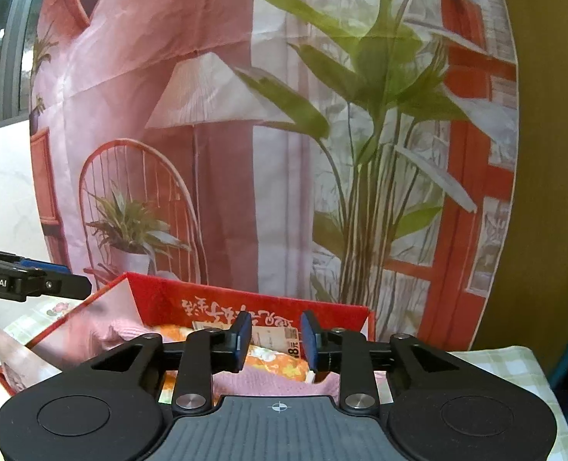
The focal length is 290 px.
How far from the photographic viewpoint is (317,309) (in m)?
0.272

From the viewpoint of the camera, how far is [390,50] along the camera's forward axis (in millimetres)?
311

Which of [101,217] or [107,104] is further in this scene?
[101,217]

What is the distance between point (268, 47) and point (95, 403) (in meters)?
0.445

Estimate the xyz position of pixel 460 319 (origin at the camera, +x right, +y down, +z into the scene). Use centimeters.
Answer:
(28.4, 13.7, 38.0)

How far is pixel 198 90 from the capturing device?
421 millimetres

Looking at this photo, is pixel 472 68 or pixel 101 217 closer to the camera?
pixel 472 68

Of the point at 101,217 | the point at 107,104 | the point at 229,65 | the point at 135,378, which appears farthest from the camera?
the point at 101,217

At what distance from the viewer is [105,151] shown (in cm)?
53.2

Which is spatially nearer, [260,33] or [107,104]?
[260,33]

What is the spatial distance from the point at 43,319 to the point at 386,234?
25.26 inches

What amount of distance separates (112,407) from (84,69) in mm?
770

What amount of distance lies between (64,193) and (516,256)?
1035 millimetres

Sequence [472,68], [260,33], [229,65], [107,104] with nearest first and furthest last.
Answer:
[472,68] → [260,33] → [229,65] → [107,104]

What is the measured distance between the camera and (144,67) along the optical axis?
1.444ft

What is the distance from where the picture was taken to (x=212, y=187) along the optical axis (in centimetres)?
46.9

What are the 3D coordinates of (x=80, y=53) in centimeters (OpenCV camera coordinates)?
(-50.6, -46.3, 48.4)

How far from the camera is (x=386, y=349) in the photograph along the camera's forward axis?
0.084 m

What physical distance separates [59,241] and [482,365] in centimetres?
110.6

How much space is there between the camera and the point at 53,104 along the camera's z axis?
1.848 ft

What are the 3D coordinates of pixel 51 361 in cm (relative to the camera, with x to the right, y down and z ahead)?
(-23.6, 12.8, 19.6)

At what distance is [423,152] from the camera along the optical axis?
34.1 centimetres

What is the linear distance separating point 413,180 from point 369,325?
0.697 ft
